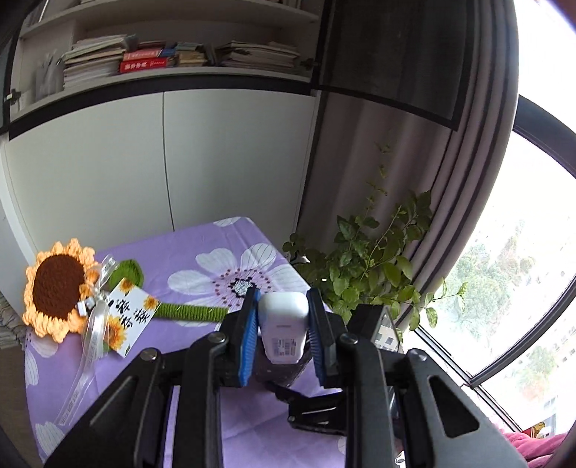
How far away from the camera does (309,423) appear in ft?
0.531

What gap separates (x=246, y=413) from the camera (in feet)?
0.699

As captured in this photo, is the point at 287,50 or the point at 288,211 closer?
the point at 287,50

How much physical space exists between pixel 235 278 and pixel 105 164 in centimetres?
47.3

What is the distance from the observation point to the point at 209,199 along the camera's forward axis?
2.331ft

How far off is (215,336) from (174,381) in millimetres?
24

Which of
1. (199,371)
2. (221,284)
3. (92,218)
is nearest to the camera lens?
(199,371)

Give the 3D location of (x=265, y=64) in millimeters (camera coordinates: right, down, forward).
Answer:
(-78, -605, 643)

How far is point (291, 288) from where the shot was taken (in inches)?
15.70

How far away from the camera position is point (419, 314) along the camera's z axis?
0.565m

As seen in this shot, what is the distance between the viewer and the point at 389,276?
1.990 feet

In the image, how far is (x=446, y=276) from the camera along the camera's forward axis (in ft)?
1.881

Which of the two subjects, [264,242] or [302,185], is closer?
[264,242]

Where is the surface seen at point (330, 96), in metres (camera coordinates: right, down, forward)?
(0.161, -0.525, 0.746)

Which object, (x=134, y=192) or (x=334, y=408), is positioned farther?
(x=134, y=192)

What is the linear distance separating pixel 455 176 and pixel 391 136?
0.761ft

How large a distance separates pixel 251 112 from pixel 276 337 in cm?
67.3

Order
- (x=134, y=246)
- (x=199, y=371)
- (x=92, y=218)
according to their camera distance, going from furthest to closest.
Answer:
(x=92, y=218) > (x=134, y=246) > (x=199, y=371)

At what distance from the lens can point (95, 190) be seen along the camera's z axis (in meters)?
0.452

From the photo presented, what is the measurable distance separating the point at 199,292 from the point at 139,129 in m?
0.450

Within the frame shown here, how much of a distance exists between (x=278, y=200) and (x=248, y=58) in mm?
566

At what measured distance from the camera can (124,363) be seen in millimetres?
221

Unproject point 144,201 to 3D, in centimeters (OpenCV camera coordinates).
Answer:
(-42.3, -9.8, 57.2)
